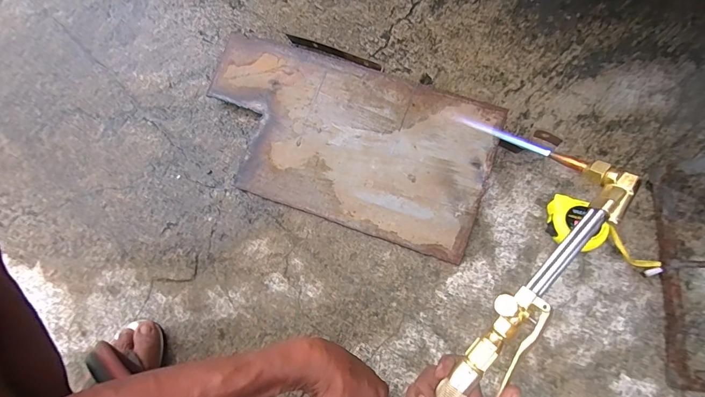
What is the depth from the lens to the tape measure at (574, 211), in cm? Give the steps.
Opposite edges: (546, 219), (662, 263)
Actual span across the line of sight ≈ 18.5 cm
Span in the image = √((662 - 546)² + (263 - 219)²) = 124 px
Focal length ≈ 350 px
Depth = focal length · actual span / span in the image = 350 · 18.5 / 124 = 52.2 cm
